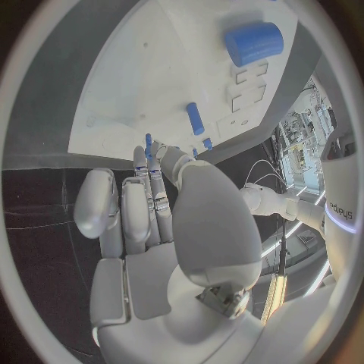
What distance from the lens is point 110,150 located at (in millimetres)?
187

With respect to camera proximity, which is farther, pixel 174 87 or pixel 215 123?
pixel 215 123

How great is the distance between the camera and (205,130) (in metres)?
0.24

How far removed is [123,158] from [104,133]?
0.11 metres

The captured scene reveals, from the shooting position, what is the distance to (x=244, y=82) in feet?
0.35

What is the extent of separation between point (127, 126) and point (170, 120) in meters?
0.08

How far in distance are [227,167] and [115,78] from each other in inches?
33.50

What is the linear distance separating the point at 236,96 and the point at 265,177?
773 millimetres

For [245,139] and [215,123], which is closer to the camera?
[215,123]

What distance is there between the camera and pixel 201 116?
0.618 feet

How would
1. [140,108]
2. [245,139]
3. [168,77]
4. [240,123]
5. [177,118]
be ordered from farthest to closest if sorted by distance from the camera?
[245,139]
[240,123]
[177,118]
[140,108]
[168,77]

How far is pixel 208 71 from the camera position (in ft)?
0.33

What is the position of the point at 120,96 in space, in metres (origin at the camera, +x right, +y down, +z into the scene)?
(-0.072, -0.085, 0.098)

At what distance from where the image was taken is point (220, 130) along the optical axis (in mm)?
259

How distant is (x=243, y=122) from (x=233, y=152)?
0.41 m

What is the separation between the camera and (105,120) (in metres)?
0.12

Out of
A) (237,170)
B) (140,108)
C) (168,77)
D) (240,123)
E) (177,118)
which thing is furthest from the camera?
(237,170)

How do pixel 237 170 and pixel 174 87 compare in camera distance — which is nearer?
pixel 174 87

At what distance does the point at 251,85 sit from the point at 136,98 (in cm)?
17.3

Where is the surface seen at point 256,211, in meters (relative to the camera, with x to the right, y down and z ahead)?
(0.297, 0.089, 0.318)

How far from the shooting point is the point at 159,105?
137mm

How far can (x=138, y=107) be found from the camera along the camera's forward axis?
0.12 meters

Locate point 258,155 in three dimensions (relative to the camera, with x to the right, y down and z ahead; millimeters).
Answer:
(615, -167, 642)
